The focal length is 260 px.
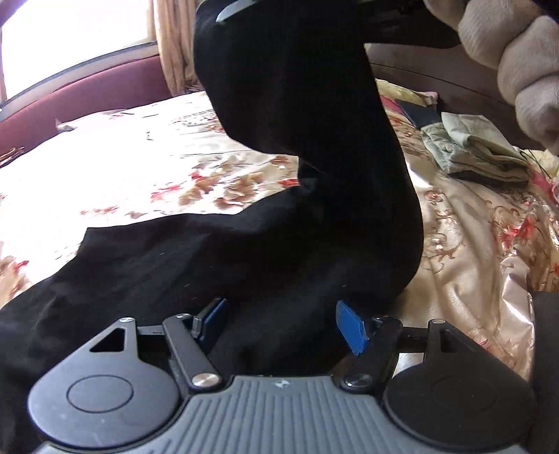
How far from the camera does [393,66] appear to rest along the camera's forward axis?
2.787 ft

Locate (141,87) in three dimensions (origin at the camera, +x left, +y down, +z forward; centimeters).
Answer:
(106.3, -118.0, 152.8)

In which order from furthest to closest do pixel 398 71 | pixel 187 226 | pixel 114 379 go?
pixel 398 71, pixel 187 226, pixel 114 379

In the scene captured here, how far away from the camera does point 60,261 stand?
232 mm

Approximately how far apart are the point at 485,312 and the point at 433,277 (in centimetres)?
7.1

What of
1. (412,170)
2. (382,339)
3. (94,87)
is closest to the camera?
(382,339)

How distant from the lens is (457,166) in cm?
40.0

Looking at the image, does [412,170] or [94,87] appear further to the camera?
[94,87]

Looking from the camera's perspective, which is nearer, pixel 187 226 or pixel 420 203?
pixel 187 226

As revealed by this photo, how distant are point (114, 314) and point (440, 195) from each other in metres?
0.420

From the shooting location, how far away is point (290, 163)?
41.7 centimetres

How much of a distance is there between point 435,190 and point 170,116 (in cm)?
77.0

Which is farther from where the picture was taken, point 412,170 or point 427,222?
point 412,170

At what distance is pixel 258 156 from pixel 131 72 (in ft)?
6.110

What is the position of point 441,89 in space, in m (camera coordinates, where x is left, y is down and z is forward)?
(-0.606, -0.573, 0.724)

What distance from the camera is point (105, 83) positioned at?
1.351 m

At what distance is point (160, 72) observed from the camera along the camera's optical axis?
1.549 meters

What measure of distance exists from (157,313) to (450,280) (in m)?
0.271

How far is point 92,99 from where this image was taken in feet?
4.414

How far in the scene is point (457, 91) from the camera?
0.670 meters

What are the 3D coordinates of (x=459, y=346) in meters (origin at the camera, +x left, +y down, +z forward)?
(-0.061, 0.036, 0.068)

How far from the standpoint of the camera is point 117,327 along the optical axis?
7.9cm

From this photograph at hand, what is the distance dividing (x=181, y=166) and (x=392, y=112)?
1.937ft
